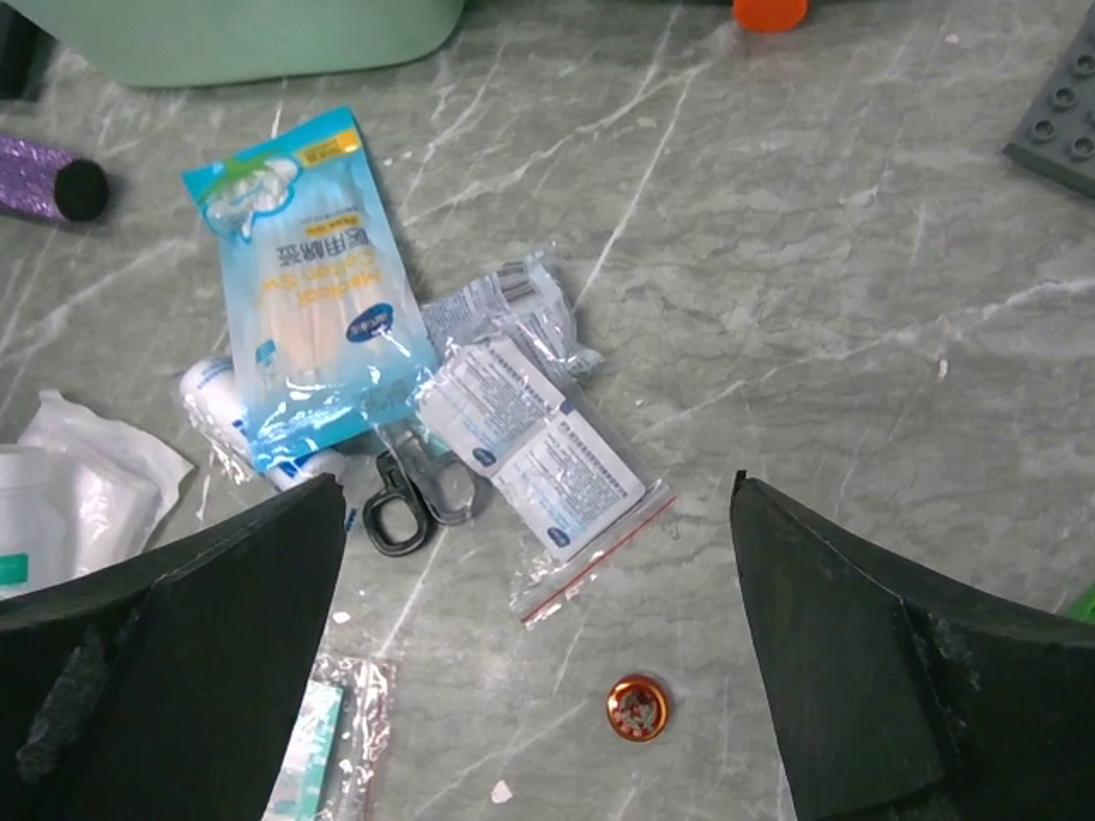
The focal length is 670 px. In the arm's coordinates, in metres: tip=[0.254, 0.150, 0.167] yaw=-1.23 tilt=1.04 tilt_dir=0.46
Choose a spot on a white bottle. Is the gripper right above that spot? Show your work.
White bottle: pixel (36, 563)
Going straight down, the gripper lands at: (622, 501)
Gap right in the picture ≈ -0.271 m
Gap up in the picture ≈ -0.030 m
Picture right, in the arm's axes = (cos(yaw), sin(yaw)) = (cos(-1.23), sin(-1.23)) = (0.334, -0.942)
Picture up, in the arm's axes = (-sin(yaw), cos(yaw)) = (0.942, 0.334)
Move = gap right × picture right + gap up × picture up = -0.271 × (0.334, -0.942) + (-0.030) × (0.942, 0.334) = (-0.119, 0.245) m
Goal = tip + move = (0.254, 0.150) + (-0.119, 0.245) = (0.135, 0.395) m
Length of the move = √((-0.119)² + 0.245²) = 0.272 m
Lined up (within 0.02 m)? 0.272 ≥ 0.02, so no
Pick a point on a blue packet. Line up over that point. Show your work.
Blue packet: pixel (332, 351)
Going straight down, the gripper lands at: (622, 501)
Gap right in the picture ≈ -0.129 m
Gap up in the picture ≈ 0.067 m
Picture right, in the arm's axes = (cos(yaw), sin(yaw)) = (cos(-1.23), sin(-1.23)) = (0.334, -0.942)
Picture up, in the arm's axes = (-sin(yaw), cos(yaw)) = (0.942, 0.334)
Move = gap right × picture right + gap up × picture up = -0.129 × (0.334, -0.942) + 0.067 × (0.942, 0.334) = (0.020, 0.144) m
Goal = tip + move = (0.254, 0.150) + (0.020, 0.144) = (0.274, 0.294) m
Length of the move = √(0.020² + 0.144²) = 0.145 m
Lined up before moving (within 0.02 m)? 0.145 ≥ 0.02, so no
